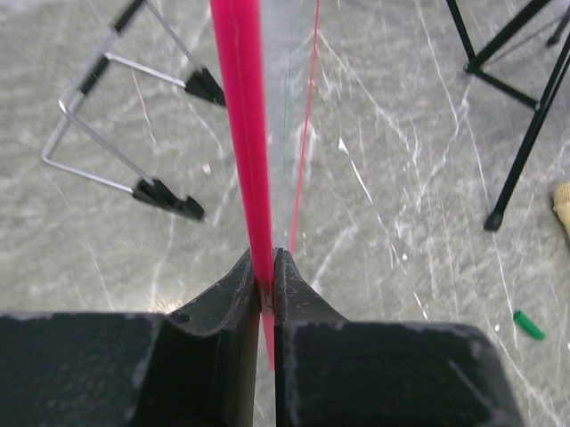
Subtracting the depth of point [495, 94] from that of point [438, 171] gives -3 in.
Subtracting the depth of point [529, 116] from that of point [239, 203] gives -6 in.
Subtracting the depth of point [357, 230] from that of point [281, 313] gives -13 in.
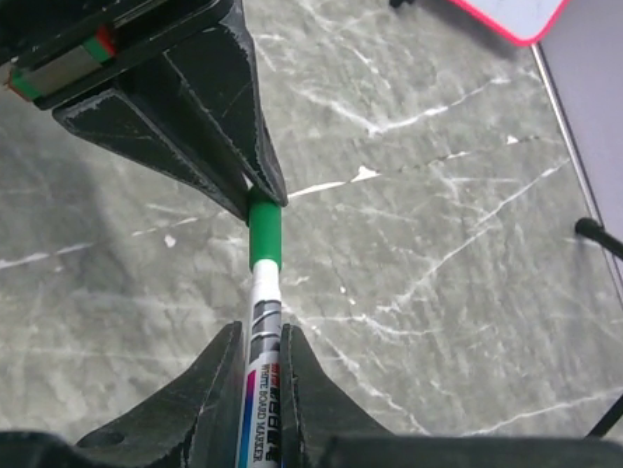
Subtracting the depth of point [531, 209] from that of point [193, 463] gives -18 in.
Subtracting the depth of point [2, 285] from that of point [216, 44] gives -4 in.
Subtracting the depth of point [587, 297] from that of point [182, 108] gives -15 in.
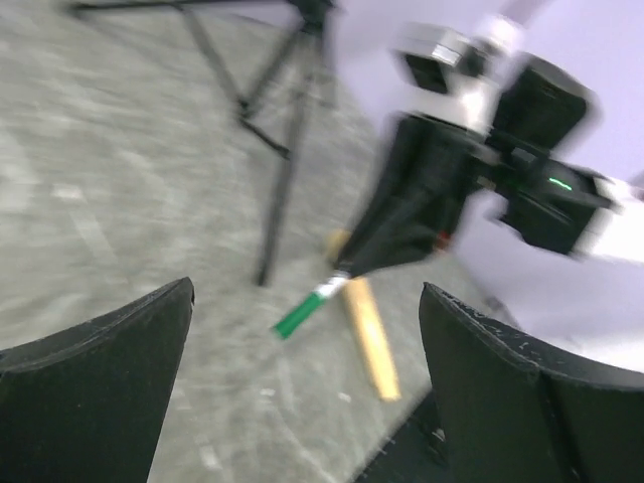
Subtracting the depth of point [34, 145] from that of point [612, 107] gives 8 in.
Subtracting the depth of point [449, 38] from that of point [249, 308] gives 8 in.
